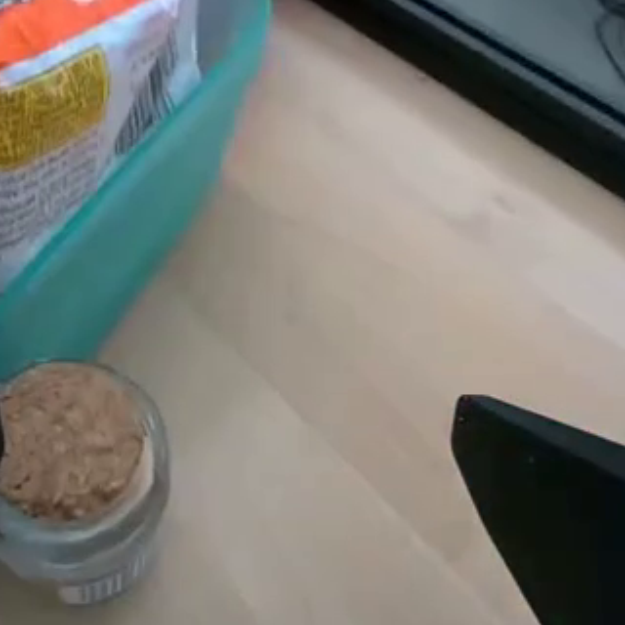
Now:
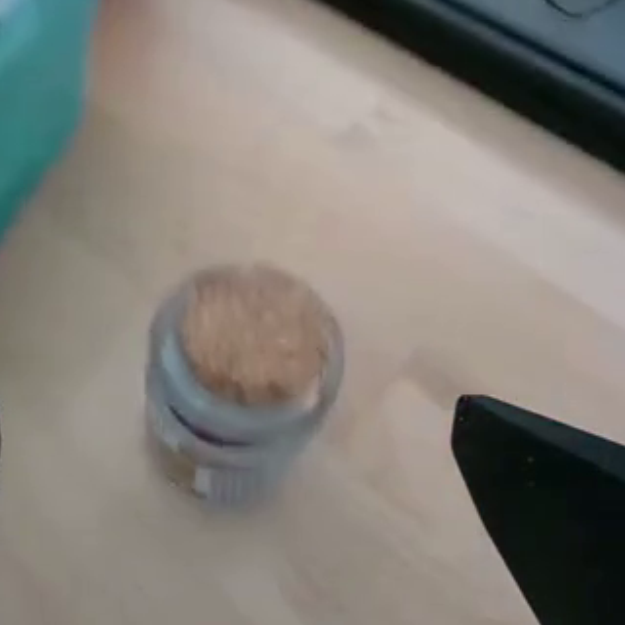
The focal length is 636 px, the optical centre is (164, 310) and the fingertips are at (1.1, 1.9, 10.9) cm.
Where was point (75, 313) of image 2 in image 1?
[190, 385]
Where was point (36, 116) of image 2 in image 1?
[182, 192]
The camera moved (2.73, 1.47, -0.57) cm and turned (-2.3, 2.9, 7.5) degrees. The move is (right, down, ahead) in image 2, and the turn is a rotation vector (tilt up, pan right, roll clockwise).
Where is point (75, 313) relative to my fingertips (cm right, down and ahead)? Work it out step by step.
Match in image 1: (190, 385)
Lens distortion: small
Corrected for the turn = (190, 385) rotated by (2.3, -2.9, -7.5) degrees = (166, 357)
Disparity in x = 166 - 75 = 91 px
Pixels from centre = 166 - 164 = 2 px
Depth = (focal length × move right - pixels from centre × move ahead) / disparity = (636 × 2.73 - 2 × (-0.57)) / 91 = (1736.28 - (-1.14)) / 91 = 1737.42 / 91 = 19.1 cm
Right of the camera = (x - centre x) × depth / focal length = (75 - 164) × 19.1 / 636 = -2.7 cm
Down from the camera = (y - centre y) × depth / focal length = (313 - 310) × 19.1 / 636 = 0.1 cm
From the fingertips = (right, down, depth) - fingertips = (-2.7, 0.1, 19.1) - (1.1, 1.9, 10.9) = (-3.8, -1.8, 8.2) cm
Between the fingers? no
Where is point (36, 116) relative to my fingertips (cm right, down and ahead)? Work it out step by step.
Match in image 1: (182, 192)
Lens distortion: small
Corrected for the turn = (182, 192) rotated by (2.3, -2.9, -7.5) degrees = (133, 166)
Disparity in x = 133 - 36 = 97 px
Pixels from centre = 133 - 164 = -31 px
Depth = (focal length × move right - pixels from centre × move ahead) / disparity = (636 × 2.73 - (-31) × (-0.57)) / 97 = (1736.28 - 17.67) / 97 = 1718.61 / 97 = 17.7 cm
Right of the camera = (x - centre x) × depth / focal length = (36 - 164) × 17.7 / 636 = -3.6 cm
Down from the camera = (y - centre y) × depth / focal length = (116 - 310) × 17.7 / 636 = -5.4 cm
From the fingertips = (right, down, depth) - fingertips = (-3.6, -5.4, 17.7) - (1.1, 1.9, 10.9) = (-4.7, -7.3, 6.8) cm
Between the fingers? no
